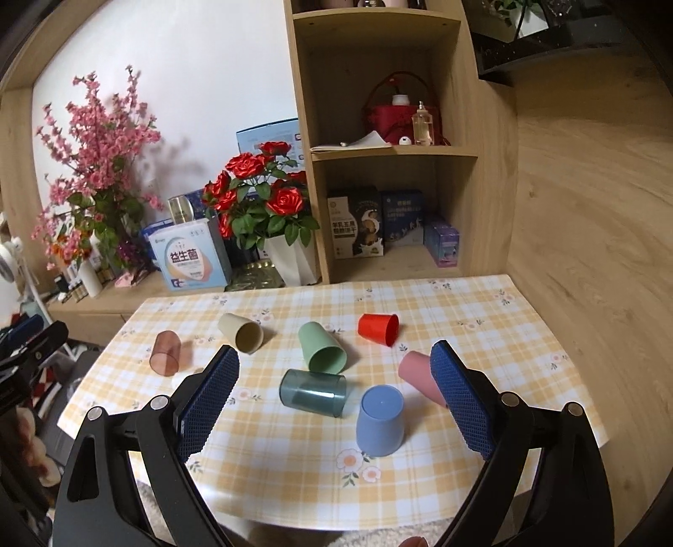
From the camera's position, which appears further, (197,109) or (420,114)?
(197,109)

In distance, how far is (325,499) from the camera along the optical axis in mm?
253

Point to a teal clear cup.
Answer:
(313, 391)

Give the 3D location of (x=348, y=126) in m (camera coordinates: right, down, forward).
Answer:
(0.055, -0.526, 0.783)

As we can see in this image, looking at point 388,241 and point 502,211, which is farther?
point 388,241

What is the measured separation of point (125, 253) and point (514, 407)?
140.4 cm

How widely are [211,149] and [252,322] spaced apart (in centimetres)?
77.4

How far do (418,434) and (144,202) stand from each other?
137.5cm

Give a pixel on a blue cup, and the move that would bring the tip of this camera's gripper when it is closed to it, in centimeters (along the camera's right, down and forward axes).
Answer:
(380,421), offset (5.5, 12.7, 13.6)

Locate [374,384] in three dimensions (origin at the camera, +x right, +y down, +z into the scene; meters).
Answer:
(0.074, 0.183, 0.422)

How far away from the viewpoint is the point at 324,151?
528 millimetres

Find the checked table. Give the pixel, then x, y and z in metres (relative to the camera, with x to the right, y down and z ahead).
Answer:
[462, 303], at (0.320, 0.058, 0.580)

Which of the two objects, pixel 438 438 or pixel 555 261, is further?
pixel 555 261

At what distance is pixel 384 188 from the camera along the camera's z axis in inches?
35.65

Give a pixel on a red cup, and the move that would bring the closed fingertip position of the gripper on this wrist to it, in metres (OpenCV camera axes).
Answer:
[378, 328], offset (0.085, 0.056, 0.347)

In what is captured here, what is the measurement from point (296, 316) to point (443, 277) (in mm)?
443

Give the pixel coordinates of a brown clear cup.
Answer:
(165, 352)

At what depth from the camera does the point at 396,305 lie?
0.61 metres

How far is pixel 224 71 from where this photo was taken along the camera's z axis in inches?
27.43

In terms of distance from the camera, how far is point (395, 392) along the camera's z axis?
0.29 metres

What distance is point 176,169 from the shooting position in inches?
35.85

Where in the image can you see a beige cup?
(240, 332)

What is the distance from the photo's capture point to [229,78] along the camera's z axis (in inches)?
28.11
